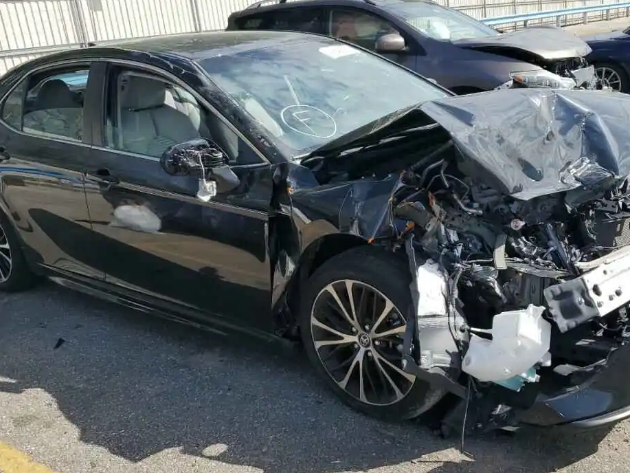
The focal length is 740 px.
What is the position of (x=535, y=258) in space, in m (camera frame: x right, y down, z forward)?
(0.88, 0.09, 2.97)

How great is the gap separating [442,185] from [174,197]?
1.45 metres

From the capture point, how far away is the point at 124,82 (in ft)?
14.0

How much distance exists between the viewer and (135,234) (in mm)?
4146

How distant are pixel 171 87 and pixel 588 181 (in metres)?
2.24

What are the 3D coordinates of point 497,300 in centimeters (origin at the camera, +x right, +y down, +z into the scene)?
(72, 25, 293)

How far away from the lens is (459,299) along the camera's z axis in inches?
119

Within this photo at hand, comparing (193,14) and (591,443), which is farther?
(193,14)

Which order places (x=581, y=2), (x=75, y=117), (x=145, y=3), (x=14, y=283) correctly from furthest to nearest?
(x=581, y=2) → (x=145, y=3) → (x=14, y=283) → (x=75, y=117)

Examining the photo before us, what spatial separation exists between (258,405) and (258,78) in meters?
1.77

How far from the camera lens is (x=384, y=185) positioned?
3.22m

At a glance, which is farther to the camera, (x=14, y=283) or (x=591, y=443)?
(x=14, y=283)

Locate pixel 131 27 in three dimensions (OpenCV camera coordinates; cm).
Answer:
(-406, -463, 1660)

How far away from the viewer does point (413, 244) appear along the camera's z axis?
3.08 meters

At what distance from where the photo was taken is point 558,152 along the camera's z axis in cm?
317

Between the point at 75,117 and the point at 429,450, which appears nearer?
the point at 429,450

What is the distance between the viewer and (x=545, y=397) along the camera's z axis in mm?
2851

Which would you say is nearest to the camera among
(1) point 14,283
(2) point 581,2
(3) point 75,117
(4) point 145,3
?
(3) point 75,117

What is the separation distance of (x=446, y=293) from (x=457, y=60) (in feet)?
18.4

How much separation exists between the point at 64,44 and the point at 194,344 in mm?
12593

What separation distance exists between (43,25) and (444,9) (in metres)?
9.12

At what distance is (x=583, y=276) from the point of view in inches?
111

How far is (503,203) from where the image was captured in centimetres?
309
